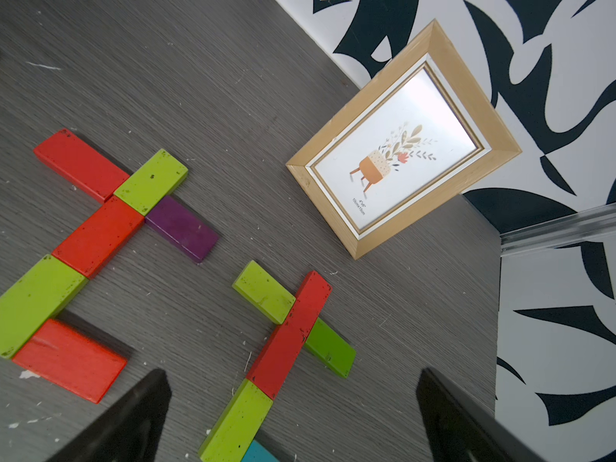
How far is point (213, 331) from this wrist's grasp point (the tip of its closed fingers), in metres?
0.163

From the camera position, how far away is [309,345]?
261mm

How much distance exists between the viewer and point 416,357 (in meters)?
0.344

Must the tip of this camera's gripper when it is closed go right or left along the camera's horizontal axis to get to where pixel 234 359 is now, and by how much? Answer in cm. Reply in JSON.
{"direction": "left", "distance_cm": 6.5}

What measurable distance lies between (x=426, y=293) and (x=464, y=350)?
0.101 meters

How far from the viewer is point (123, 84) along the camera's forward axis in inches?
10.17

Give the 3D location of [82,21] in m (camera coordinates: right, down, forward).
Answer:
(-0.233, -0.202, 0.259)

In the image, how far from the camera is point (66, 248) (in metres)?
0.184

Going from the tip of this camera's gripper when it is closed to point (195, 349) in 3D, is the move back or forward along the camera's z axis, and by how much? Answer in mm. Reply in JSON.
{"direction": "forward", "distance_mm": 125}

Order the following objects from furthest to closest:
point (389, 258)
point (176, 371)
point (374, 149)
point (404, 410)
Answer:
point (389, 258)
point (404, 410)
point (374, 149)
point (176, 371)

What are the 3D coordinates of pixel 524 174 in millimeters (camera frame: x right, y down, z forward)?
(394, -96, 487)

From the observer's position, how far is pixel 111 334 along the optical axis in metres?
0.195

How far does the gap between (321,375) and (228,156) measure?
24.5cm

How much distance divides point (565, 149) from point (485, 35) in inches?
8.64

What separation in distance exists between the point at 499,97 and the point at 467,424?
1.657 feet

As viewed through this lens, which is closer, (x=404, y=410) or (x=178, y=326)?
(x=178, y=326)

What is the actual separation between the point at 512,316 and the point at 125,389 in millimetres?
613

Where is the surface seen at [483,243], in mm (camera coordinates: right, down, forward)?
(345, 23, 523)

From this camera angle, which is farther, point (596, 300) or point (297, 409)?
point (596, 300)

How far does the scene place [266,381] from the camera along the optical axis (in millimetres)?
227

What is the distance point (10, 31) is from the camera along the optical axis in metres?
0.224

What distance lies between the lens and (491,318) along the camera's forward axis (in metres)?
0.458

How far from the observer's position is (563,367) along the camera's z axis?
40.5cm

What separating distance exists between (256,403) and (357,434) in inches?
4.97

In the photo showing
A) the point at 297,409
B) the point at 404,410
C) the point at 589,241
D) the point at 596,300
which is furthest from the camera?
the point at 589,241

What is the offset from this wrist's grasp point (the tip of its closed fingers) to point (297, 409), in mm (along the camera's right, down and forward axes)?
(-8, 110, 153)

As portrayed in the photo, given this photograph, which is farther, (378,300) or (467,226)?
(467,226)
